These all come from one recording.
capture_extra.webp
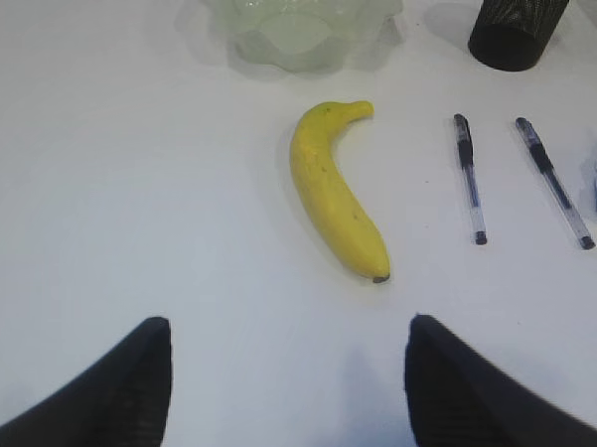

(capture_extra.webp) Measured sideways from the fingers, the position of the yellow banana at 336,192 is 42 mm to the right.
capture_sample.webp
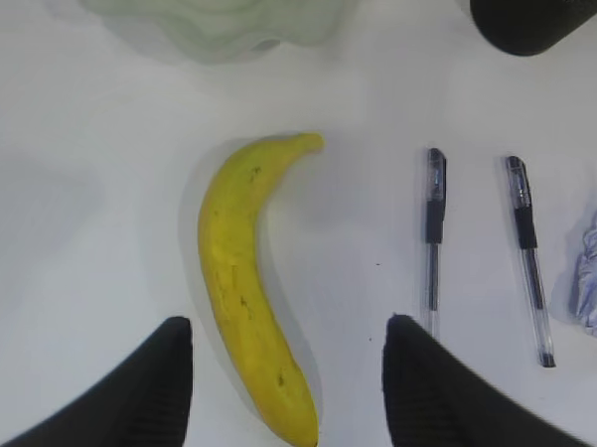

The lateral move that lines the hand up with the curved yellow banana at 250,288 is 19 mm to the left.
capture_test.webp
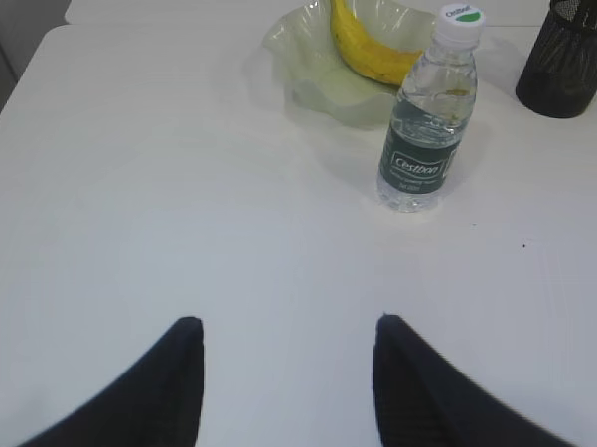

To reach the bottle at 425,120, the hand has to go right.
